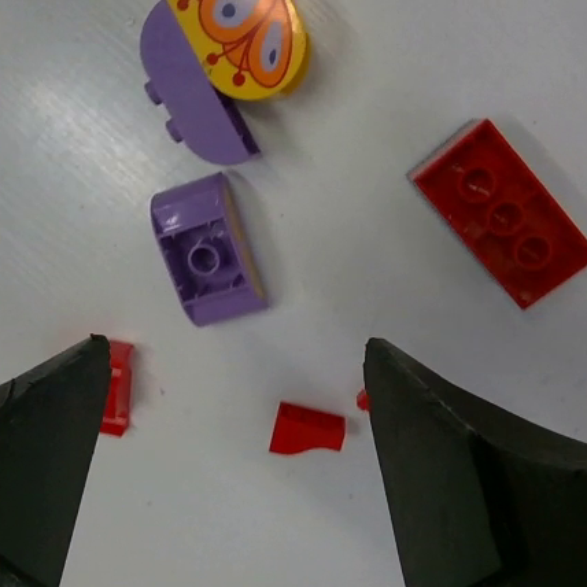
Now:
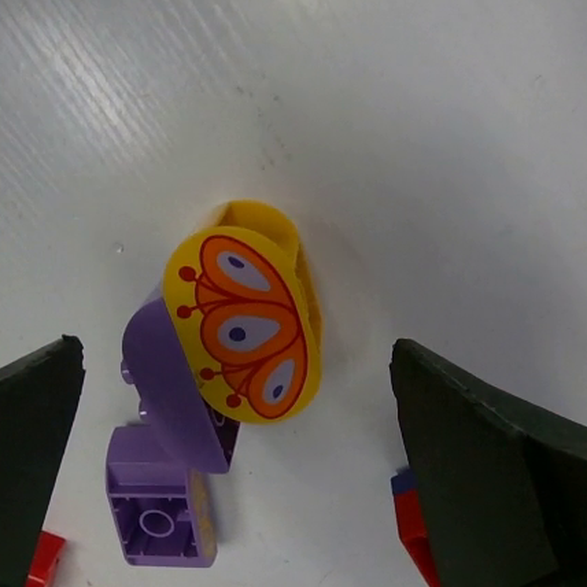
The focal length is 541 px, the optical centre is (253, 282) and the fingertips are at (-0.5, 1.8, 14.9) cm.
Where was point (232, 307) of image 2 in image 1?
out of view
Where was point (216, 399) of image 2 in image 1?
[224, 83]
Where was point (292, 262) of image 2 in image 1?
out of view
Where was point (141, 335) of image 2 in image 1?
[154, 40]
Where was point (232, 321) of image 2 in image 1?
out of view
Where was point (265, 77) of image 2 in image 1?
out of view
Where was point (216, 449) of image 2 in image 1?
[234, 136]
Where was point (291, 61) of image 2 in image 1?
out of view
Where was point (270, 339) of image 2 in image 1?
[256, 6]
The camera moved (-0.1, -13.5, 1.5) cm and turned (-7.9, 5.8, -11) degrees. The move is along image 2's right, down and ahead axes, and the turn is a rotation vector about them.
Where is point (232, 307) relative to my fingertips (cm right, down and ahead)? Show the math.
Same point in image 1: out of view, so can't triangulate
Estimated depth ≈ 15.1 cm
Right of the camera = (x − centre x) × depth ÷ focal length = (232 − 253) × 15.1 ÷ 541 = -0.6 cm
Down from the camera = (y − centre y) × depth ÷ focal length = (307 − 282) × 15.1 ÷ 541 = 0.7 cm
From the fingertips = (right, down, depth) − fingertips = (-0.6, 0.7, 15.1) − (-0.5, 1.8, 14.9) = (-0.1, -1.1, 0.2) cm
Between the fingers? maybe
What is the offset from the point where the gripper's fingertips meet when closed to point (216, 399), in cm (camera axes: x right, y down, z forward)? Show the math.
Same point in image 1: (224, 83)
Lens distortion: small
Without the rotation = (224, 83) rotated by (7.9, -5.8, 11) degrees = (214, -16)
Disparity in y = -16 − 399 = -415 px
Pixels from centre = -16 − 282 = -298 px
Depth = (focal length × move down − pixels from centre × move ahead) ÷ disparity = (541 × (-13.5) − (-298) × 1.5) ÷ (-415) = (-7303.5 − (-447)) ÷ (-415) = -6856.5 ÷ (-415) = 16.5 cm
Right of the camera = (x − centre x) × depth ÷ focal length = (216 − 253) × 16.5 ÷ 541 = -1.1 cm
Down from the camera = (y − centre y) × depth ÷ focal length = (399 − 282) × 16.5 ÷ 541 = 3.6 cm
From the fingertips = (right, down, depth) − fingertips = (-1.1, 3.6, 16.5) − (-0.5, 1.8, 14.9) = (-0.6, 1.8, 1.6) cm
Between the fingers? no
